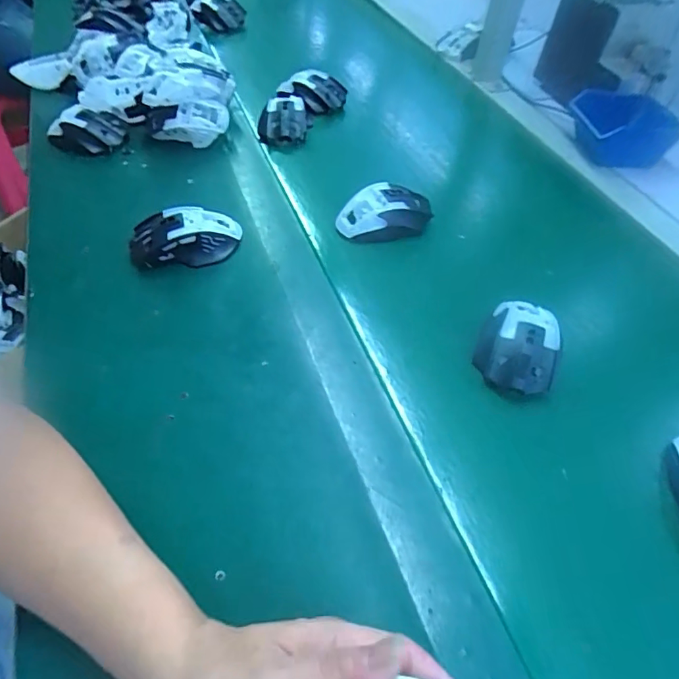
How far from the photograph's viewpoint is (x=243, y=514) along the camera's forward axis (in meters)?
0.36

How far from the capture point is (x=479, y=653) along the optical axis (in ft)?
1.01

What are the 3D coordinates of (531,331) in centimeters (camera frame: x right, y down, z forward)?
(17.8, -0.7, 43.8)

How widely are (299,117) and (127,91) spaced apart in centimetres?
23.6

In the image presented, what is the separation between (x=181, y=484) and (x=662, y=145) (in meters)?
0.76

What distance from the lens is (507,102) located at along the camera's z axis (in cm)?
80.7

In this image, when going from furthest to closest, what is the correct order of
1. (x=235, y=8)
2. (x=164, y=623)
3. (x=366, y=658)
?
(x=235, y=8) → (x=164, y=623) → (x=366, y=658)

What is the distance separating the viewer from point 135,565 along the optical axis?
27.6 cm

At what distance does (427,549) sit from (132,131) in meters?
0.67

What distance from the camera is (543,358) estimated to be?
1.408ft

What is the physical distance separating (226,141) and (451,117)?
395 mm

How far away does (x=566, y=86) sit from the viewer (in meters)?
0.79

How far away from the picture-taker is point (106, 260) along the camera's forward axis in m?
0.52

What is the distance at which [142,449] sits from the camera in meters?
0.38

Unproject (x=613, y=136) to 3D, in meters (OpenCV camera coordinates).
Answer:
(0.382, -0.283, 0.659)

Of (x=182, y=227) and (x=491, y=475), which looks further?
(x=182, y=227)

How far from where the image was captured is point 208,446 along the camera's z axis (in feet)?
1.28

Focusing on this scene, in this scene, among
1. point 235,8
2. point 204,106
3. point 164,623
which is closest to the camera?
point 164,623

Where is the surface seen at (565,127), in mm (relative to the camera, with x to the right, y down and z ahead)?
(362, -339, 758)

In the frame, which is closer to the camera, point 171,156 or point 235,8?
point 171,156

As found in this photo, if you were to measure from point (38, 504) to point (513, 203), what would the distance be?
2.294 ft

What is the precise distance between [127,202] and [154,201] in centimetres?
4.0

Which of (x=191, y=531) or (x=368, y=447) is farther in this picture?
(x=368, y=447)
